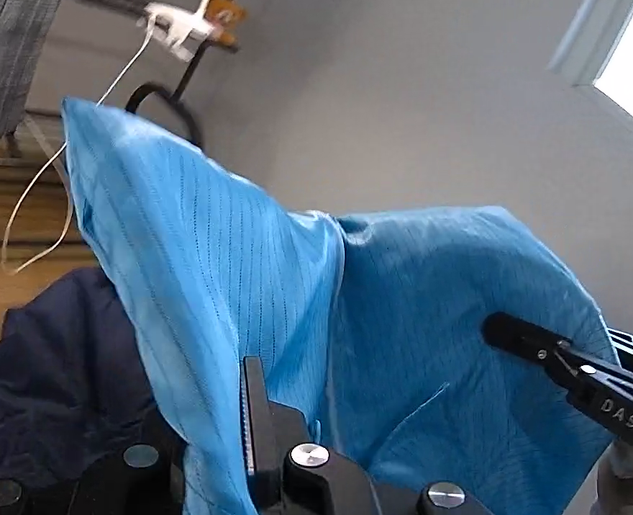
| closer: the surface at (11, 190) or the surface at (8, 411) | the surface at (8, 411) |
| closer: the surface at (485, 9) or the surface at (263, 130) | the surface at (485, 9) |
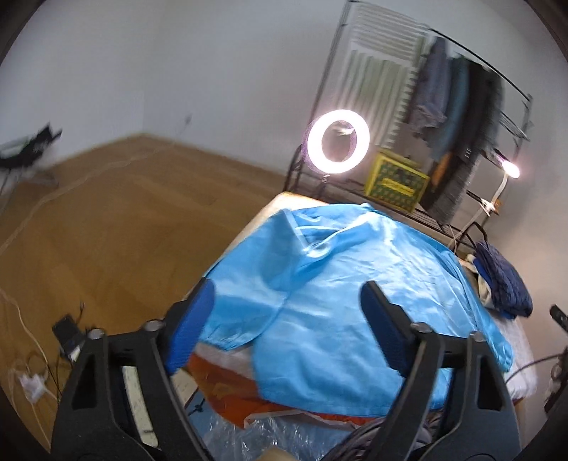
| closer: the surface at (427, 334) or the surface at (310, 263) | the surface at (427, 334) |
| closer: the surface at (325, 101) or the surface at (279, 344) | the surface at (279, 344) |
